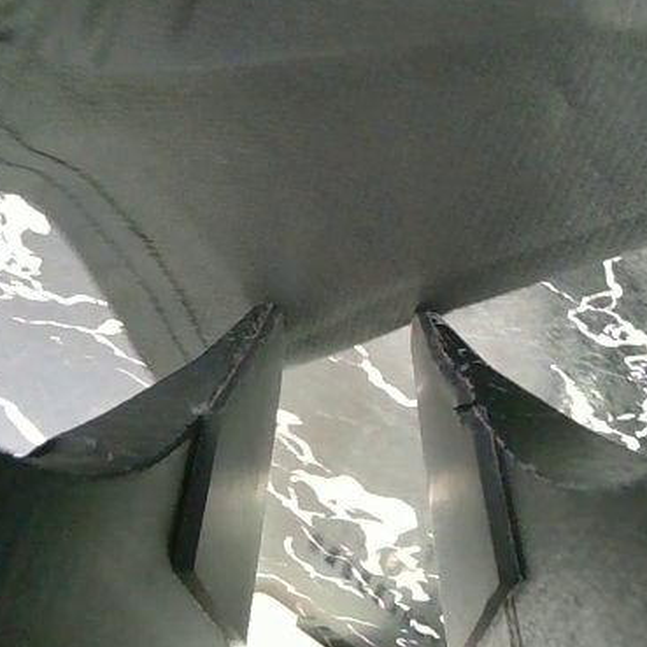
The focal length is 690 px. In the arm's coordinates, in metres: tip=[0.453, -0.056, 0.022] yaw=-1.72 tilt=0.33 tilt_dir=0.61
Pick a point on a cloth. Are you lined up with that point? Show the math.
Cloth: pixel (355, 69)
Going straight down, the gripper lands at: (350, 314)
Gap right in the image ≈ 0.000 m
Gap up in the image ≈ 0.058 m
Image right, in the arm's axes = (cos(yaw), sin(yaw)) = (cos(-1.72), sin(-1.72)) = (-0.149, -0.989)
Image up, in the arm's axes = (-sin(yaw), cos(yaw)) = (0.989, -0.149)
Move = gap right * image right + gap up * image up = 0.000 * (-0.149, -0.989) + 0.058 * (0.989, -0.149) = (0.057, -0.009) m
Goal = tip + move = (0.453, -0.056) + (0.057, -0.009) = (0.510, -0.065) m
Distance to move = sqrt(0.057^2 + (-0.009)^2) = 0.058 m
Lined up (within 0.02 m)? 0.058 >= 0.02, so no
